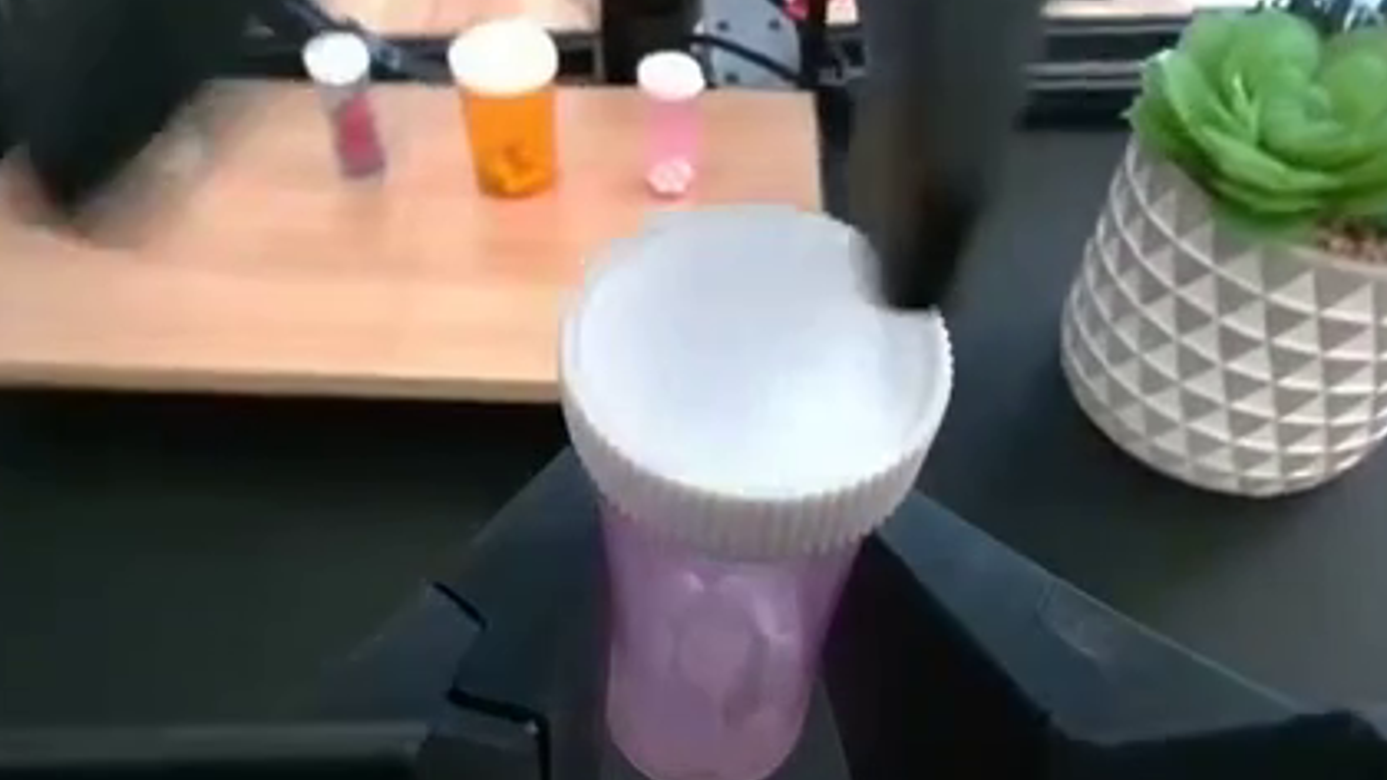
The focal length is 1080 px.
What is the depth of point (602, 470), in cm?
6.9
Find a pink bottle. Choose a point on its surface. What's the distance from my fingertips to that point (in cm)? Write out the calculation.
Where the fingertips would meet: pixel (735, 511), depth ~ 10.9 cm
Pink bottle: pixel (757, 385), depth ~ 6.9 cm
Forward = object depth - fingertip depth = 6.9 - 10.9 = -4.0 cm
Right of the fingertips ~ -0.2 cm
Down from the fingertips ~ -1.5 cm
Distance = sqrt(forward**2 + right**2 + down**2) = sqrt((-4.0)**2 + (-0.2)**2 + (-1.5)**2) = 4.3 cm
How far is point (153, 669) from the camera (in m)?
0.391
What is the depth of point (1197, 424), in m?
0.401
